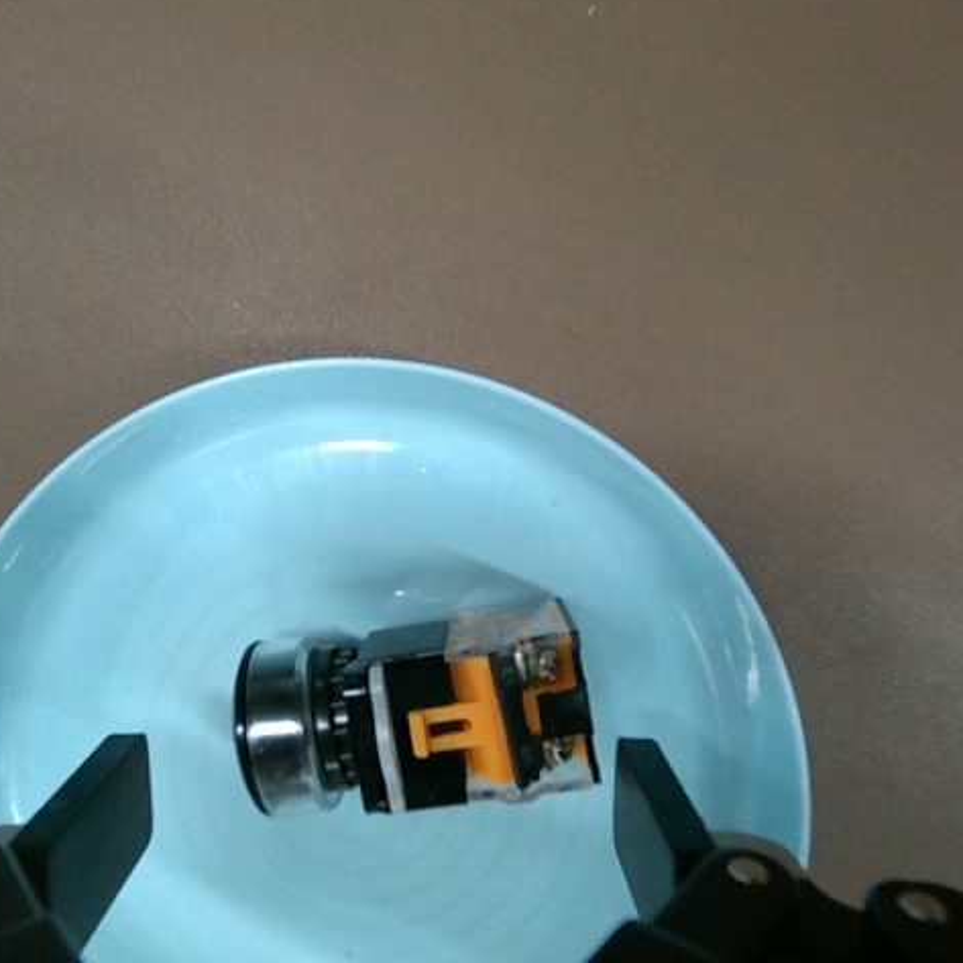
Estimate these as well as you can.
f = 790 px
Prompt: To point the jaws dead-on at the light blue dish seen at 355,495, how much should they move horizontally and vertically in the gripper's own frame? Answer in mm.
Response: Left 6 mm / up 59 mm.

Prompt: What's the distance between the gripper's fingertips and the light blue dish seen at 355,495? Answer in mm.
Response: 60 mm.

